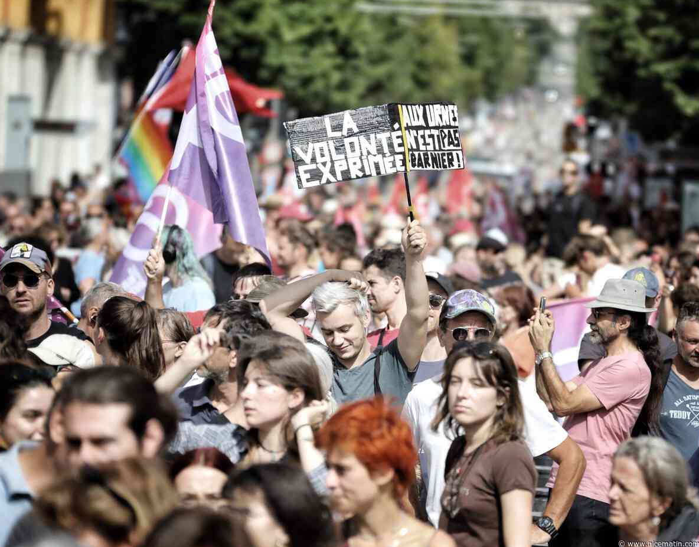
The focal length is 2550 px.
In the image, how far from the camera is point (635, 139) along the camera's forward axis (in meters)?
60.9

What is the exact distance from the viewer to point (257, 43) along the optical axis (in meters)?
68.4

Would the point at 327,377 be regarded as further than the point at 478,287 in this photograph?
No

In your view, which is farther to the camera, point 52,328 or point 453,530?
point 52,328

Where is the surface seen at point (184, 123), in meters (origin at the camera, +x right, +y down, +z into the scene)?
(-1.06, -0.97, 16.33)

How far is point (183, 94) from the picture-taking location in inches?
894

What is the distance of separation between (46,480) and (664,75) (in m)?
52.7

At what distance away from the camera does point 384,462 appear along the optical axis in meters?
8.25

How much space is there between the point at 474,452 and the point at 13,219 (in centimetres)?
1981

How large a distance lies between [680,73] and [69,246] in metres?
37.5

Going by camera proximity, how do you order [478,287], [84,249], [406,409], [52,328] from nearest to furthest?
[406,409] → [52,328] → [478,287] → [84,249]

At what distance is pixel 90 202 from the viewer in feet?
104

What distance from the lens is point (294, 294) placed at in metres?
12.3

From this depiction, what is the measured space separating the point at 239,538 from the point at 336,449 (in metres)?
1.86

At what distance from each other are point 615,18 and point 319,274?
2396 inches

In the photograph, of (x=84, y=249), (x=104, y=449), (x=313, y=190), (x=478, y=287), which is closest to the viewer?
(x=104, y=449)

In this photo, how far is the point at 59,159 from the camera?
234 ft

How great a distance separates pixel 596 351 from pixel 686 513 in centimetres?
429

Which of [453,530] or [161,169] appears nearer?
[453,530]

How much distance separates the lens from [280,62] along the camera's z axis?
2750 inches

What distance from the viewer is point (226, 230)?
19220 millimetres

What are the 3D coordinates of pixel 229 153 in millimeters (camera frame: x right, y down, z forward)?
(-747, -752, 15905)

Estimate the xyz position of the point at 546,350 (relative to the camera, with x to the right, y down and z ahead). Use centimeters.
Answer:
(91, 36, 1181)
